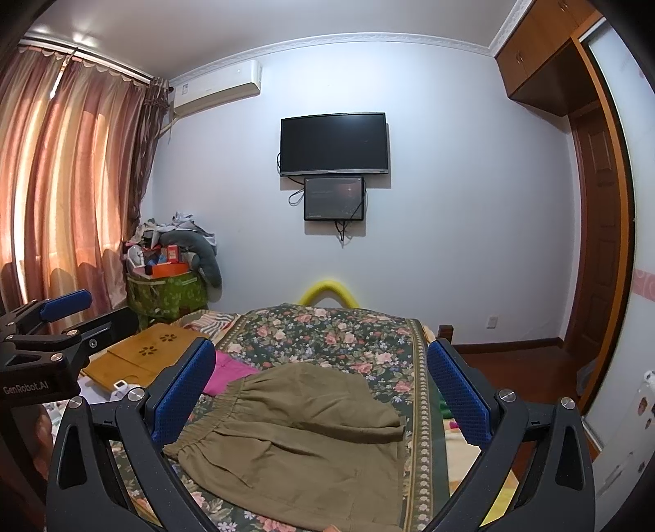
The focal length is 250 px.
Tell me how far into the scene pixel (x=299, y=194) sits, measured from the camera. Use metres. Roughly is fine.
It's 1.70m away.

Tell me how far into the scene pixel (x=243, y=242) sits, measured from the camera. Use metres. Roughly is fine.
It's 1.84m away.

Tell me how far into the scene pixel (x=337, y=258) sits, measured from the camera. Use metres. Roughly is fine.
It's 1.73m away.

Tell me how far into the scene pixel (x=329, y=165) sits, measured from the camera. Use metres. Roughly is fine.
It's 1.54m away.

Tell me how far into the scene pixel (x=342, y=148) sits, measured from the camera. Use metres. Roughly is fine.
It's 1.51m away.

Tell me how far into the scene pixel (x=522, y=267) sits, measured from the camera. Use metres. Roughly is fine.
It's 1.47m away.

